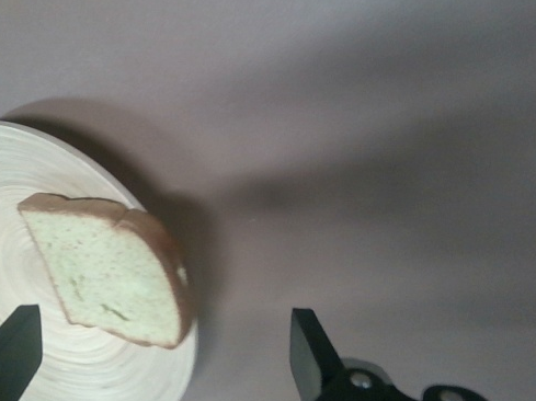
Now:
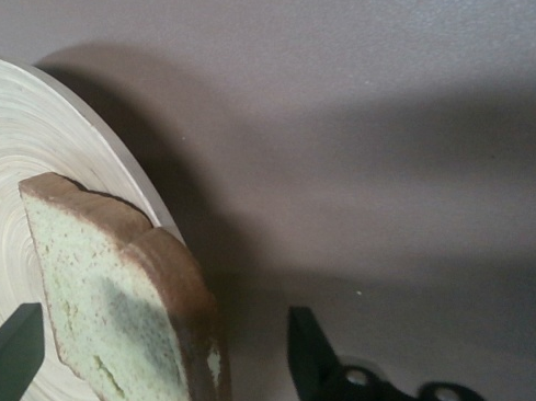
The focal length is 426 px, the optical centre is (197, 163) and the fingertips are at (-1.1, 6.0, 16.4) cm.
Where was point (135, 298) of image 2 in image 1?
[129, 251]
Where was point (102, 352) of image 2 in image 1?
[108, 297]
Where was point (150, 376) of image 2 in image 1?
[146, 295]
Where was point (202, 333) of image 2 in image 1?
[172, 257]
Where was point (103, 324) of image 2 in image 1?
[107, 278]
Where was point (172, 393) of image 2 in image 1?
[162, 298]
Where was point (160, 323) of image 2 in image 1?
[148, 259]
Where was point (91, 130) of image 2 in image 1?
[74, 159]
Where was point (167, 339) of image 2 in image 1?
[154, 266]
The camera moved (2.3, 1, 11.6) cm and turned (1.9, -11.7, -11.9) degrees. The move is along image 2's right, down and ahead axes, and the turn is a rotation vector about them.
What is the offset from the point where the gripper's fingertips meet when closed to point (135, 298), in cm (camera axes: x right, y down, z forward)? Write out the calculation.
Same point in image 1: (129, 251)
Lens distortion: small
Without the rotation = (129, 251) rotated by (-1.9, 11.7, 11.9) degrees = (198, 257)
Disparity in x = 198 - 135 = 63 px
Pixels from centre = 198 - 197 = 1 px
Depth = (focal length * move right - pixels from centre * move ahead) / disparity = (426 * 2.3 - 1 * 11.6) / 63 = (979.8 - 11.6) / 63 = 968.2 / 63 = 15.4 cm
Right of the camera = (x - centre x) * depth / focal length = (135 - 197) * 15.4 / 426 = -2.2 cm
Down from the camera = (y - centre y) * depth / focal length = (298 - 163) * 15.4 / 426 = 4.9 cm
From the fingertips = (right, down, depth) - fingertips = (-2.2, 4.9, 15.4) - (-1.1, 6.0, 16.4) = (-1.1, -1.1, -1.0) cm
Would the fingertips close on that exact spot? maybe
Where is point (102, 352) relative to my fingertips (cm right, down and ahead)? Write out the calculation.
Same point in image 1: (108, 297)
Lens distortion: small
Without the rotation = (108, 297) rotated by (-1.9, 11.7, 11.9) degrees = (169, 297)
Disparity in x = 169 - 102 = 67 px
Pixels from centre = 169 - 197 = -28 px
Depth = (focal length * move right - pixels from centre * move ahead) / disparity = (426 * 2.3 - (-28) * 11.6) / 67 = (979.8 - (-324.8)) / 67 = 1304.6 / 67 = 19.5 cm
Right of the camera = (x - centre x) * depth / focal length = (102 - 197) * 19.5 / 426 = -4.3 cm
Down from the camera = (y - centre y) * depth / focal length = (352 - 163) * 19.5 / 426 = 8.7 cm
From the fingertips = (right, down, depth) - fingertips = (-4.3, 8.7, 19.5) - (-1.1, 6.0, 16.4) = (-3.2, 2.7, 3.1) cm
Would the fingertips close on that exact spot? no
